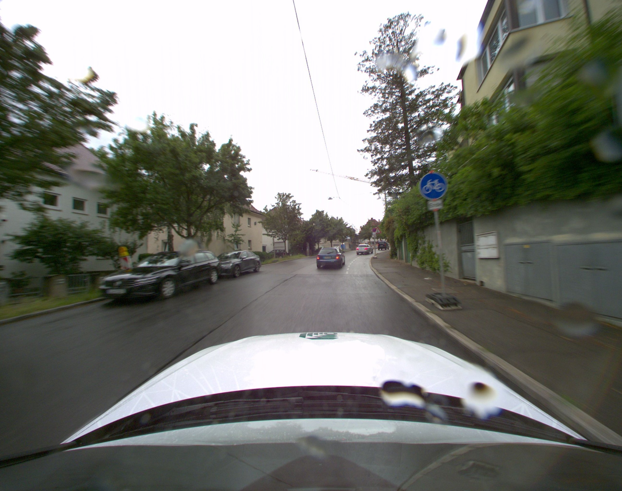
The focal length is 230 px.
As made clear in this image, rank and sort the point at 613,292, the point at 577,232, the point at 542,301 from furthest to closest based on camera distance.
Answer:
1. the point at 542,301
2. the point at 577,232
3. the point at 613,292

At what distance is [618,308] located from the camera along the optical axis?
3.59 metres

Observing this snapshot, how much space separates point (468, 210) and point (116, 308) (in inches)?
405

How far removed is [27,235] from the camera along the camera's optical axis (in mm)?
11226

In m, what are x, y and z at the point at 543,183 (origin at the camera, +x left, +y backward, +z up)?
(-4.49, -4.59, 1.18)

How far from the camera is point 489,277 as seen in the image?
6.64 metres

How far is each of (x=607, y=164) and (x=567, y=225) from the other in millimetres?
1276

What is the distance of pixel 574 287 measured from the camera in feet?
13.9

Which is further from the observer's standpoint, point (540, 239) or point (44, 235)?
point (44, 235)

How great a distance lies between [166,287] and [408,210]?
1098 cm

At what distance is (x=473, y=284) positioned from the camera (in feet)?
23.4

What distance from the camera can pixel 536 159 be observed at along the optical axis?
14.0 feet

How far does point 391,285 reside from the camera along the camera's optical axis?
7931 millimetres

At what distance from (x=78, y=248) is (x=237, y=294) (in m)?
11.7

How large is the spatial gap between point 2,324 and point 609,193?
1174 cm

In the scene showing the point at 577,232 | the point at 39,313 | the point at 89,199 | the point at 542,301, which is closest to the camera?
the point at 577,232

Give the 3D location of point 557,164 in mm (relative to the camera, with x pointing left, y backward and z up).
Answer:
(-4522, -4342, 1474)

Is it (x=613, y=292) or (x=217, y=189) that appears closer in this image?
(x=613, y=292)

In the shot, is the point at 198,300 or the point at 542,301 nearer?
the point at 542,301

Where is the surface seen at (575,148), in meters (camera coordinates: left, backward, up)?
(-3.86, -3.45, 1.40)

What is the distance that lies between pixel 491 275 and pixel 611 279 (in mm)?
2908

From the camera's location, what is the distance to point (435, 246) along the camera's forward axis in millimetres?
10392

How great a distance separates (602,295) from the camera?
3773 millimetres
